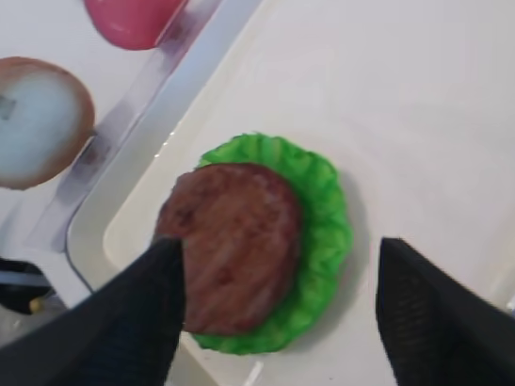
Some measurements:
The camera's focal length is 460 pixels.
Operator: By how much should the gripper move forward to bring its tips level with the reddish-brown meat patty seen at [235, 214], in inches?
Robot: about 3.9 inches
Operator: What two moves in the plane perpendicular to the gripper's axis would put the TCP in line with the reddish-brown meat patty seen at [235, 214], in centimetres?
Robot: left by 2.2 centimetres, then down by 3.4 centimetres
